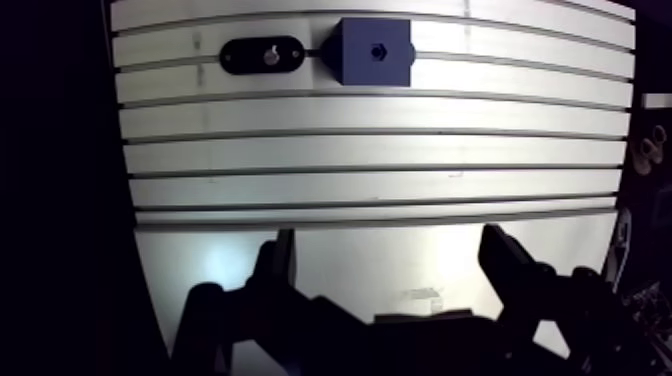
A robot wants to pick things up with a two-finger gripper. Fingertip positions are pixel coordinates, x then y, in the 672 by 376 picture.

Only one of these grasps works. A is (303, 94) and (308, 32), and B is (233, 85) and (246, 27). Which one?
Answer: B

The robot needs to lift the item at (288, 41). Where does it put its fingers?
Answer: [[262, 29], [264, 81]]

